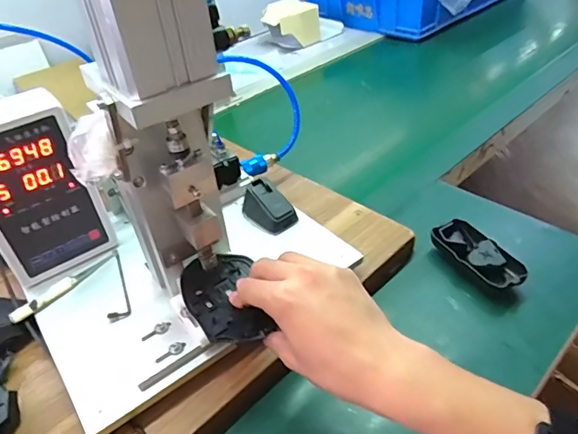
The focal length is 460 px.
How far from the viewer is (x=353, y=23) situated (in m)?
1.22

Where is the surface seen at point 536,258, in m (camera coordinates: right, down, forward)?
(0.290, 0.049, 0.542)

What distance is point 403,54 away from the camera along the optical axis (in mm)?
1217

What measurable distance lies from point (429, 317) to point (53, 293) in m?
0.40

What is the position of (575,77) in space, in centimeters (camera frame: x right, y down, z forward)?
(62.5, -30.5, 101.1)

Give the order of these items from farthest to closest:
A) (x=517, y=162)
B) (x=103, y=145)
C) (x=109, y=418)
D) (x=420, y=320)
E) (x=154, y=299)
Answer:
(x=517, y=162)
(x=420, y=320)
(x=154, y=299)
(x=109, y=418)
(x=103, y=145)

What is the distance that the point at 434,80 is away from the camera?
1.26 m

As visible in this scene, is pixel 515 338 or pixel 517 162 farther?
pixel 517 162

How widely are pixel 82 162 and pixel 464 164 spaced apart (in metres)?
0.58

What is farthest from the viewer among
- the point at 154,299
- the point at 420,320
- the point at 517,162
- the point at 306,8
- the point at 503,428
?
the point at 517,162

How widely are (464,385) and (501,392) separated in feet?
0.08

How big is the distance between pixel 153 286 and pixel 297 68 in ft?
2.35

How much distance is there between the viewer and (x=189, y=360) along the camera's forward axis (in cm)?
40.5

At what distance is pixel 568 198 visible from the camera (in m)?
1.16

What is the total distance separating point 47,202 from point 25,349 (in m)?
0.15

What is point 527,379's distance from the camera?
0.43m

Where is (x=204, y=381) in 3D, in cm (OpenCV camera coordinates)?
(-7.7, 14.9, 42.0)

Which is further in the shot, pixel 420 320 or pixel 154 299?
pixel 420 320

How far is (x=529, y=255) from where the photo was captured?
1.788 feet

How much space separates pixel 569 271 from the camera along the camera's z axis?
0.53 m

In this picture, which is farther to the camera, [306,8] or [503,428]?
[306,8]

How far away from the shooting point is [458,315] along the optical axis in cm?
49.2

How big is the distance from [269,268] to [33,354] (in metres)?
0.27
